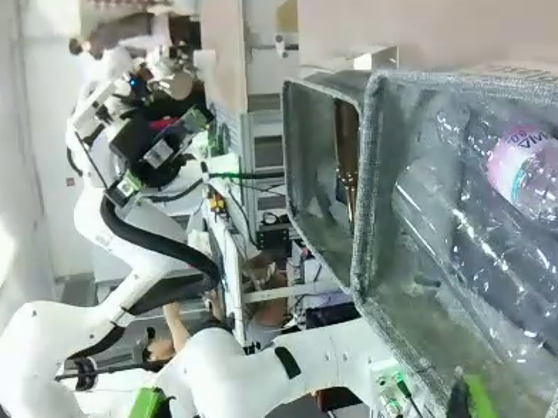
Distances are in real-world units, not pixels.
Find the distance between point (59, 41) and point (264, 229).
13.2 feet

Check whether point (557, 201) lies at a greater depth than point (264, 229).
no

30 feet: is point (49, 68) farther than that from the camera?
no

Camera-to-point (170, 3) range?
16.6 feet

